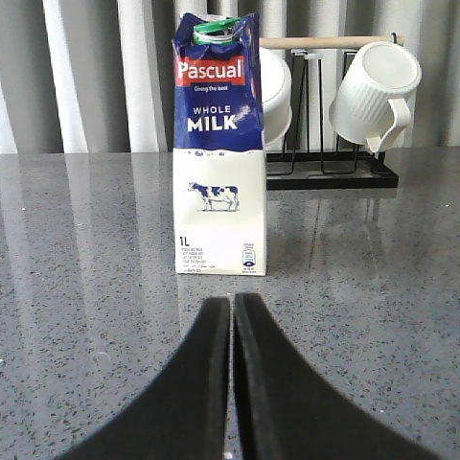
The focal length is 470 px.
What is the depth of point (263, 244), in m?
0.38
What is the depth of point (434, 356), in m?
0.30
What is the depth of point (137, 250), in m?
0.44
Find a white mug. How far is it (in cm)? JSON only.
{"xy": [369, 107], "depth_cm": 53.1}
